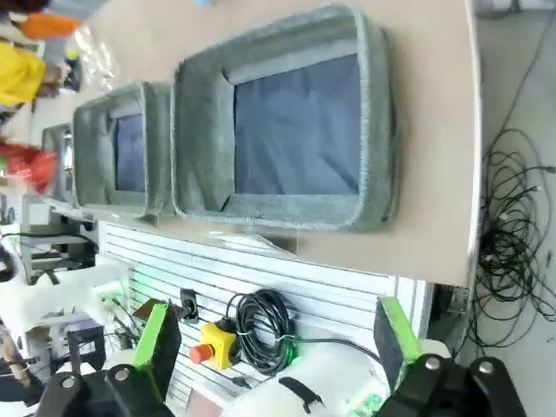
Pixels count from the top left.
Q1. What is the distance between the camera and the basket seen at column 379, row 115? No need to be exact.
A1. about 33 cm

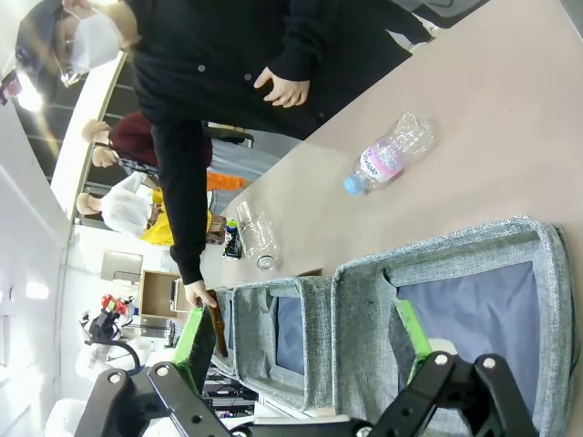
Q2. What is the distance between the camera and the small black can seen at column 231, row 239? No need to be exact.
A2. about 105 cm

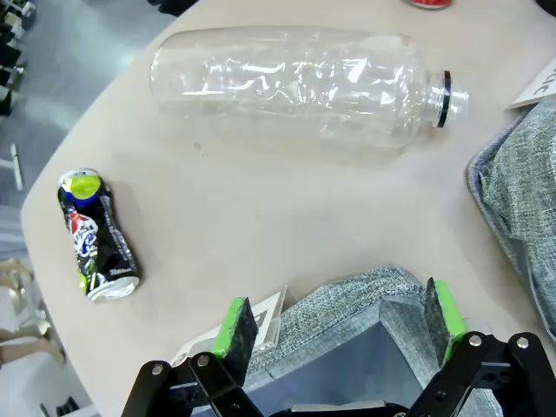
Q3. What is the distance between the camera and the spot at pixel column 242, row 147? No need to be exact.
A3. about 27 cm

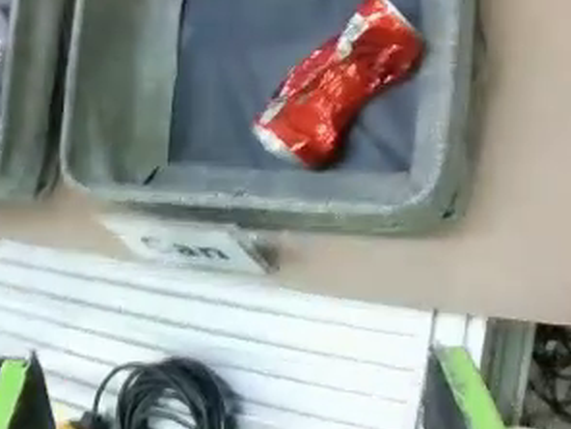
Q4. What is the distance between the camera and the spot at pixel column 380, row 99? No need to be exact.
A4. about 49 cm

